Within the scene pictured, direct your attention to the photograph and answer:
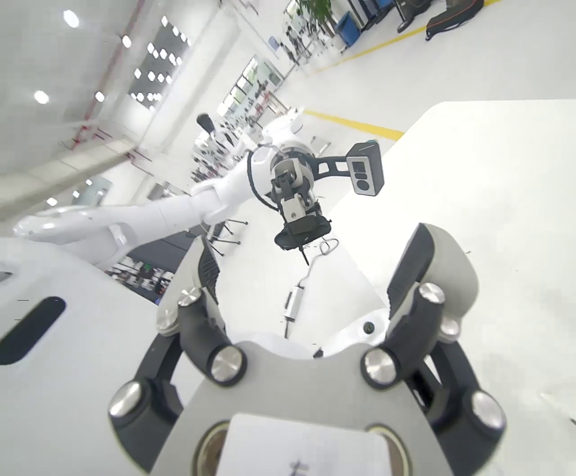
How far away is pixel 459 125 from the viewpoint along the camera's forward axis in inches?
23.56

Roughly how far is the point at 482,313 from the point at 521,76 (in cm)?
178.3

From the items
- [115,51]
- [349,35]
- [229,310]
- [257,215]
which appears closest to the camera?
[229,310]

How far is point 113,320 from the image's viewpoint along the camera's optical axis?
0.265m

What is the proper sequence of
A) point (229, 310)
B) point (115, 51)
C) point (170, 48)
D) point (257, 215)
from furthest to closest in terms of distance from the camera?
point (170, 48)
point (115, 51)
point (257, 215)
point (229, 310)

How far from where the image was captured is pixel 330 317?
55.31 inches

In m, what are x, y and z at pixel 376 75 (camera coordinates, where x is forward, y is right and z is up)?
(2.877, 1.027, 2.107)

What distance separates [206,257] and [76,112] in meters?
8.486

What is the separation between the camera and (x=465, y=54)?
1.759 meters

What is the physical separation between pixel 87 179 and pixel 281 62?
22.435 ft

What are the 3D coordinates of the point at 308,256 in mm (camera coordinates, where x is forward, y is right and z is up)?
(1909, 25, -323)

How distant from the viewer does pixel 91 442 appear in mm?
191

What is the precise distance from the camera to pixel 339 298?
1.431 meters

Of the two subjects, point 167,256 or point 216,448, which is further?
point 167,256

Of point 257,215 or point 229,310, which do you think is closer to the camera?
point 229,310

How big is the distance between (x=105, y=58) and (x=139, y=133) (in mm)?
1876

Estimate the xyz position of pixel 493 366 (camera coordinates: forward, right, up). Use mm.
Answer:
(316, 296, -226)

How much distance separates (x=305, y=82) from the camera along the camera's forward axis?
6.084m

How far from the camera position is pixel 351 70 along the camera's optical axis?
3.768 m

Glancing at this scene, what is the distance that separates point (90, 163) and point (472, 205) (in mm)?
8461

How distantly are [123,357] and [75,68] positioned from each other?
775.2 cm

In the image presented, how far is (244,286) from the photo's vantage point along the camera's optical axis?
2507 millimetres
